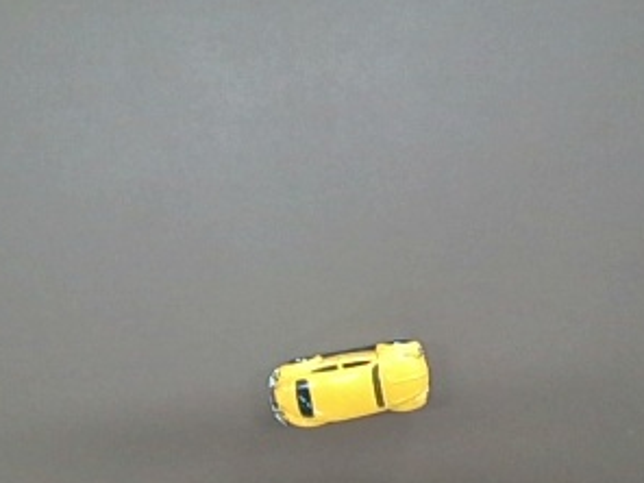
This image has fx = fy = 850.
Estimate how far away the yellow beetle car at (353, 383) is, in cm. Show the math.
Actual size: about 10.8 cm
Endpoints: (270, 397), (426, 372)
Apparent size = sqrt((426 - 270)^2 + (397 - 372)^2) = 158 px
Distance = focal length * actual size / apparent size = 850 * 10.8 / 158 = 58.1 cm
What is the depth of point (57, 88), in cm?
57.3
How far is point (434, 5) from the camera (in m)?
0.573
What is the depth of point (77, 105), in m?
0.575
